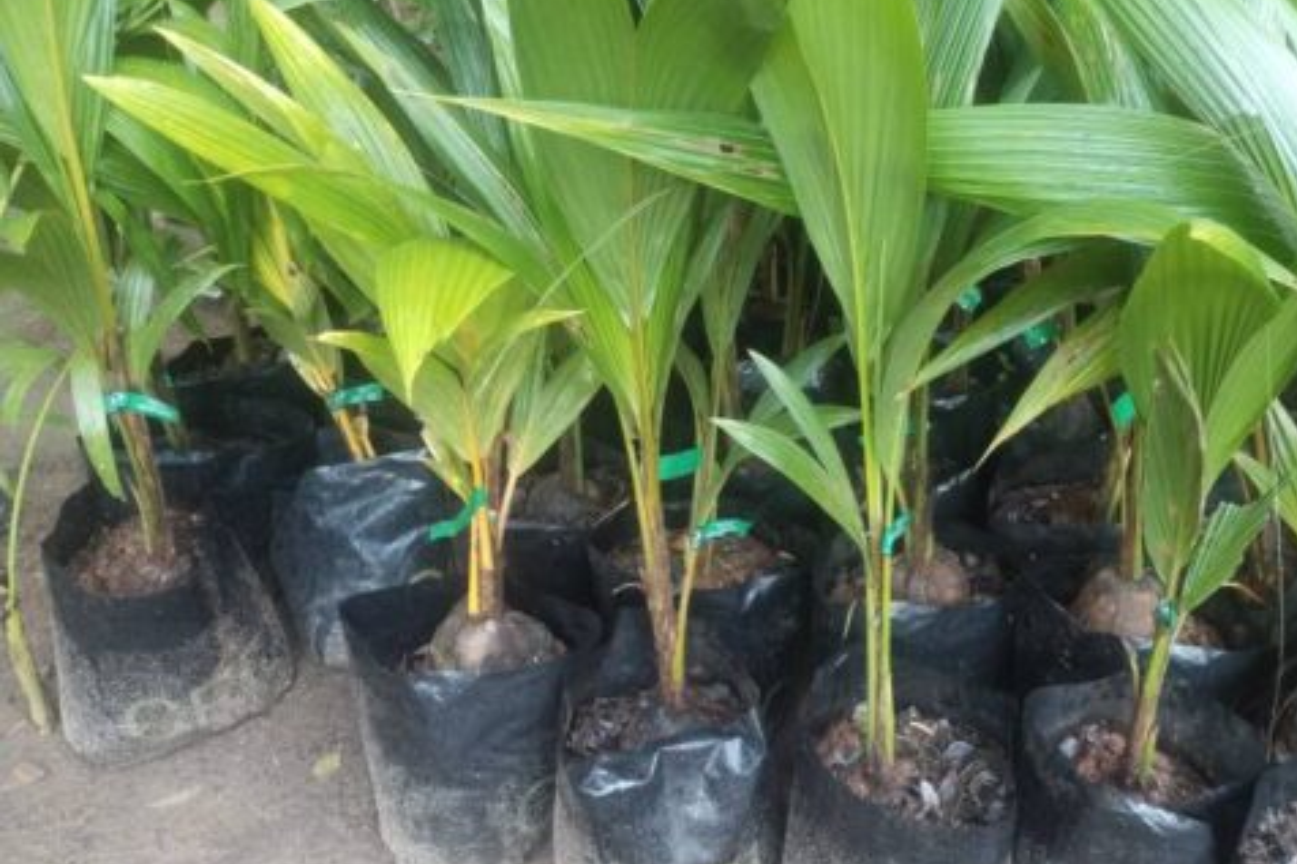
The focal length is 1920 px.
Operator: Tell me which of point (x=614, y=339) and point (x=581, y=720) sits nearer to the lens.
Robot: point (x=614, y=339)
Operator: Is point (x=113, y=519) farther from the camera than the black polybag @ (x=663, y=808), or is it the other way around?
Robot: point (x=113, y=519)
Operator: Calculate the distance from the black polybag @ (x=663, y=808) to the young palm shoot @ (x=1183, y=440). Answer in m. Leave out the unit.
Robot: 0.60
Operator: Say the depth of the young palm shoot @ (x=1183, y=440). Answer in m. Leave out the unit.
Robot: 1.50
